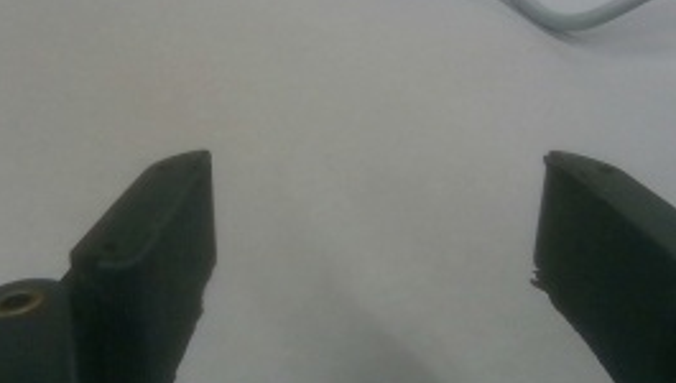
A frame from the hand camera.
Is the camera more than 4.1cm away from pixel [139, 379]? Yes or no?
Yes
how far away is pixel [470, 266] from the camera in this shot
Approx. 16.9cm
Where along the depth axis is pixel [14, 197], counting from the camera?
Approx. 17.6cm
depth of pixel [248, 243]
Approx. 17.0cm
